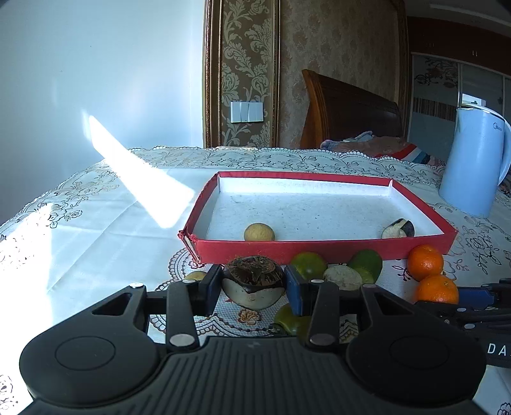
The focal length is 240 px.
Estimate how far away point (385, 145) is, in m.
1.41
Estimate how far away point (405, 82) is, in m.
2.25
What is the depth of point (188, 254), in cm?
24.0
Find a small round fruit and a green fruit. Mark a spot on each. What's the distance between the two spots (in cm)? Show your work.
Small round fruit: pixel (256, 231), depth ~ 23.6 cm
Green fruit: pixel (368, 260), depth ~ 19.0 cm
Offset in the image plane ~ 10.0 cm
Depth offset = 23.6 - 19.0 = 4.6 cm
Total distance = sqrt(offset in the image plane**2 + depth offset**2) = sqrt(10.0**2 + 4.6**2) = 11.0 cm
